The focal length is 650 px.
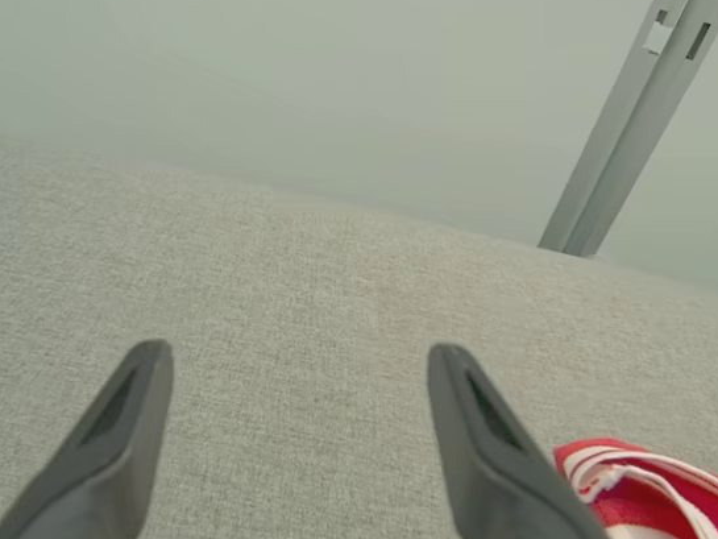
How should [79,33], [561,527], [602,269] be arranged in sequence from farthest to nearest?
[79,33] > [602,269] > [561,527]

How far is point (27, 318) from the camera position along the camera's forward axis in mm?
247

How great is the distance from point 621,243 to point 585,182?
0.306ft

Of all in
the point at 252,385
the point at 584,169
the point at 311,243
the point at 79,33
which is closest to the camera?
the point at 252,385

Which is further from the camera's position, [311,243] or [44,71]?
[44,71]

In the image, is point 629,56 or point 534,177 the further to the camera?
point 534,177

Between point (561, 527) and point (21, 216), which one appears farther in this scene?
point (21, 216)

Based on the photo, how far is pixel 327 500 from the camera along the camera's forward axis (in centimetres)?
21.0

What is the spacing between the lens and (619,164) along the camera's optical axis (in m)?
0.74

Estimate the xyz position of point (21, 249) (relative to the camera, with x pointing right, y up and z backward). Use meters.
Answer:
(-0.158, 0.011, -0.286)

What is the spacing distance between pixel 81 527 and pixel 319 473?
0.16 metres

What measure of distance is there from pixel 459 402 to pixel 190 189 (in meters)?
0.33

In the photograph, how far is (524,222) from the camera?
0.77m

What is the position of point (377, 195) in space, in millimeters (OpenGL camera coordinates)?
(21, 84, -744)

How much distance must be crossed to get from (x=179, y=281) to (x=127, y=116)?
0.47 m

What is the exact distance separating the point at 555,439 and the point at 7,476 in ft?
0.68

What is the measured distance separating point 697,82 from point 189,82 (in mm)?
515

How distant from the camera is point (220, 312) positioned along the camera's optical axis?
28.2 centimetres

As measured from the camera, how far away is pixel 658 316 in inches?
15.50

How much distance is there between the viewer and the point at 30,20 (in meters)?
0.64

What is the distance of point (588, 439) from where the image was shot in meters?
0.27

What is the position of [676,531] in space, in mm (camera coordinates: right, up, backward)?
(105, -87, -217)

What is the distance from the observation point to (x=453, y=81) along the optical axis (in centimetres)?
68.8
